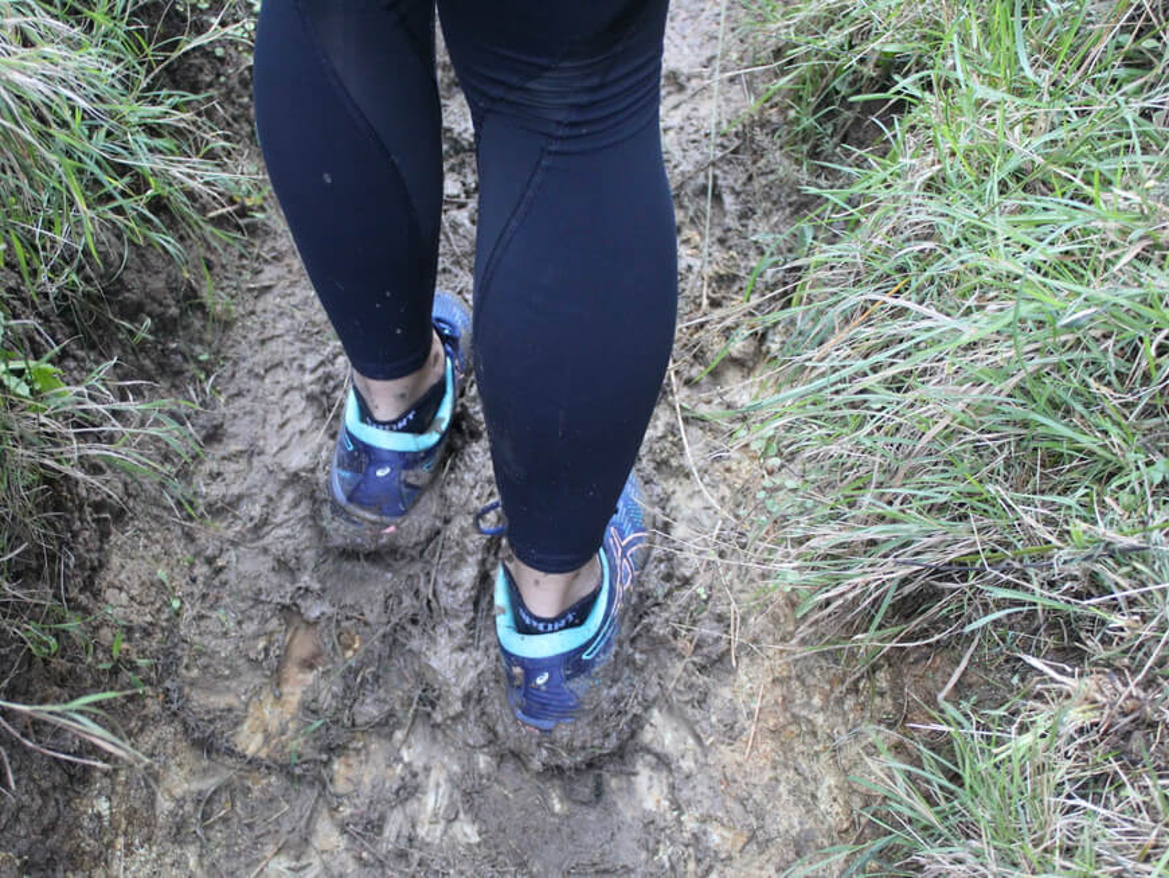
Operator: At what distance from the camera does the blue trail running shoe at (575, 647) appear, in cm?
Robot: Its depth is about 88cm.
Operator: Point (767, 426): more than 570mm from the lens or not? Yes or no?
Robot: Yes.
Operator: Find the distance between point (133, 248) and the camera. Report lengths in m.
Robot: About 1.02m from the camera.
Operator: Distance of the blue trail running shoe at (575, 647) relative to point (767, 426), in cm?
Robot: Somewhere around 27cm.
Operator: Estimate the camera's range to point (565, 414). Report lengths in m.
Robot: About 0.68m.
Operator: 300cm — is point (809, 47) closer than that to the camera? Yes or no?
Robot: Yes.
